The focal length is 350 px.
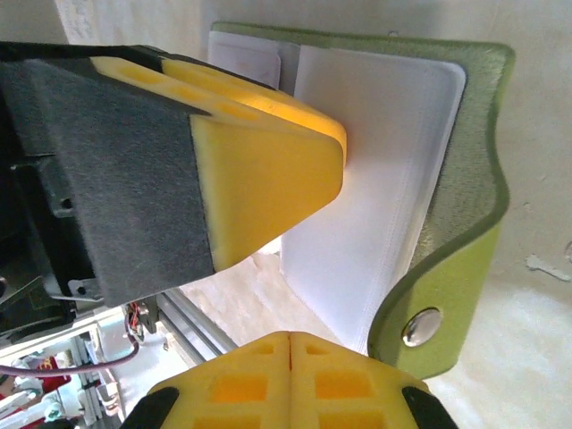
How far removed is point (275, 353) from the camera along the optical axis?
77 mm

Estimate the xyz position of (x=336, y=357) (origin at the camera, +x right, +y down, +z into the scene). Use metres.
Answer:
(0.011, 0.030, 0.075)

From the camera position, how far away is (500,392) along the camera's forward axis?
114 mm

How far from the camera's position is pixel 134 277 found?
0.271 ft

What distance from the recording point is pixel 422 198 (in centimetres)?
11.4

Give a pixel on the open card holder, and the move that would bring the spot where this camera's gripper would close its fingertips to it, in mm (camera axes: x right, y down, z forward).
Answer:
(465,179), offset (53, -47, 11)

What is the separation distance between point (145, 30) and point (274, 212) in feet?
0.766

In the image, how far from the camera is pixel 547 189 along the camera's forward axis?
9.2cm

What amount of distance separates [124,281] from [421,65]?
0.101 meters

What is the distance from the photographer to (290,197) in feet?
0.281

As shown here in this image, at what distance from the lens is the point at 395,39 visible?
0.112m

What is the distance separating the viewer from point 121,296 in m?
0.085

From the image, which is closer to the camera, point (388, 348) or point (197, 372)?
point (197, 372)

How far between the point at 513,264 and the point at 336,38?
0.096 metres

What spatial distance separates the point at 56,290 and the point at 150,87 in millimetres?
64

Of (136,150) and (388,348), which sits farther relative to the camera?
(388,348)

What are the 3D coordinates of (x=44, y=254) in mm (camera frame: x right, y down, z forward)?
(-64, 10, 92)

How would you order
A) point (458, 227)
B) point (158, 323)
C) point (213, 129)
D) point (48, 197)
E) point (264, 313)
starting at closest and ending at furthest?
point (213, 129), point (48, 197), point (458, 227), point (264, 313), point (158, 323)
